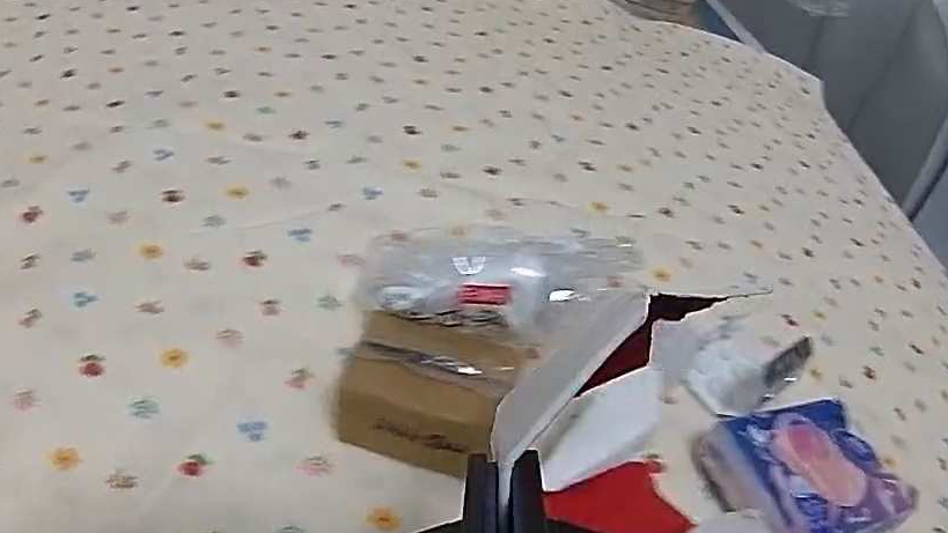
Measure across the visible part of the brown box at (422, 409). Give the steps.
Physical size: about 3.9 cm
Opposite edges: (407, 460), (448, 327)
Size in pixels = sqrt((448 - 407)^2 + (460 - 327)^2) = 139 px
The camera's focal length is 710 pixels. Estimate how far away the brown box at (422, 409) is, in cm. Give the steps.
Distance = focal length * physical size / size in pixels = 710 * 3.9 / 139 = 19.9 cm
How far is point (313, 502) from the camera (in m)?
0.179
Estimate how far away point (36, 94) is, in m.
0.275
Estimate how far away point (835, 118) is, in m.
1.025
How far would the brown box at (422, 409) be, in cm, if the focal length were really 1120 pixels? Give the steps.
Distance = focal length * physical size / size in pixels = 1120 * 3.9 / 139 = 31.4 cm
